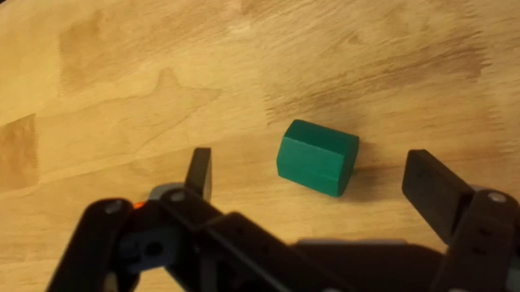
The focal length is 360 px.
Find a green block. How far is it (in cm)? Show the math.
Location: (318, 151)
Opposite edges: (308, 187), (325, 127)
Size in the image = sqrt((325 - 308)**2 + (187 - 127)**2) = 62 px
Actual size ~ 3.6 cm
Depth = focal length * actual size / size in the image = 360 * 3.6 / 62 = 20.9 cm
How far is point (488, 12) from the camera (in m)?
0.20
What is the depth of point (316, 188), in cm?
21.0
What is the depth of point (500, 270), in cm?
7.7
